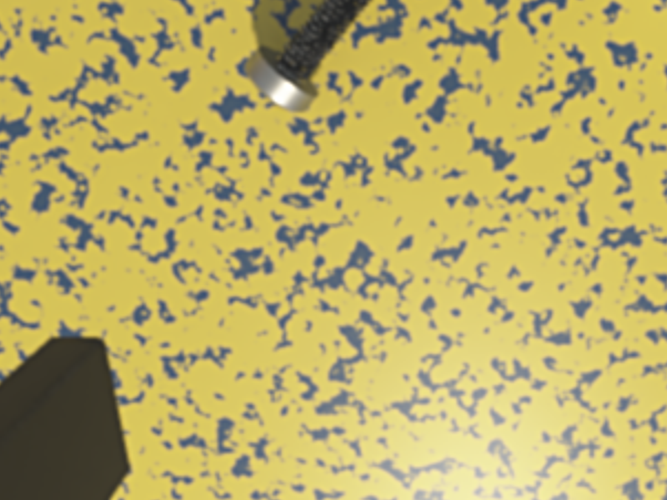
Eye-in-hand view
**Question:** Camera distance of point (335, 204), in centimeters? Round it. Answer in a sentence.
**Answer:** Relative to the camera, point (335, 204) sits at a depth of 22 cm.

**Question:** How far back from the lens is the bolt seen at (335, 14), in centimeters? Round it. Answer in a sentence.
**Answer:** As far as I can tell, the bolt seen at (335, 14) is 18 cm from the camera.

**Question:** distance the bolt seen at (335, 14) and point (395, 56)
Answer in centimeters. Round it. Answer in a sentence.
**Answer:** The direct distance between the bolt seen at (335, 14) and point (395, 56) works out to 2 cm.

